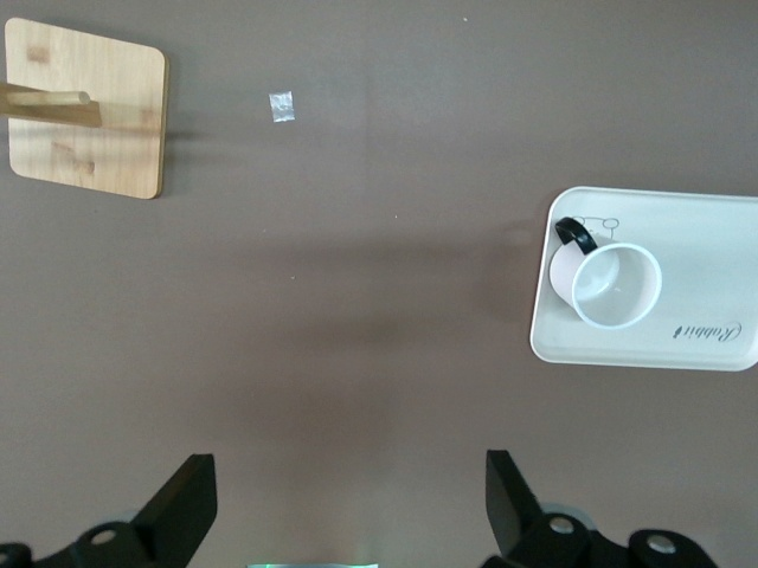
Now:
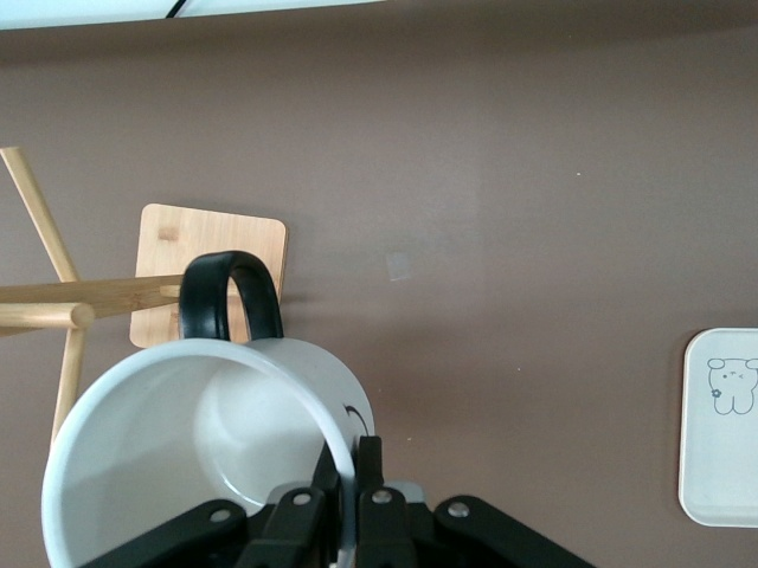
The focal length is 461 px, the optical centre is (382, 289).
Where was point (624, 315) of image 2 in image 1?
[498, 169]
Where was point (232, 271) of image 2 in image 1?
moved
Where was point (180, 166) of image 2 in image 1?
out of view
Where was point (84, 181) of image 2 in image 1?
out of view
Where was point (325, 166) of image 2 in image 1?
out of view
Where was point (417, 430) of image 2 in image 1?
[299, 269]
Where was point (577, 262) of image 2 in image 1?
[457, 113]
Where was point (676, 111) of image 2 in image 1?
out of view
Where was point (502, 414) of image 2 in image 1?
[379, 258]
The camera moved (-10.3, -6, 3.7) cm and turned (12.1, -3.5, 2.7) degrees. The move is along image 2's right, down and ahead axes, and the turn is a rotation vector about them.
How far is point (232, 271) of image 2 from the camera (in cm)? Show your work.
Same point in image 1: it moved, so can't triangulate
Depth by eye ≈ 18.0 cm
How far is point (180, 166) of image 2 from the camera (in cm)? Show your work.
Same point in image 1: out of view, so can't triangulate
Depth by eye ≈ 50.5 cm
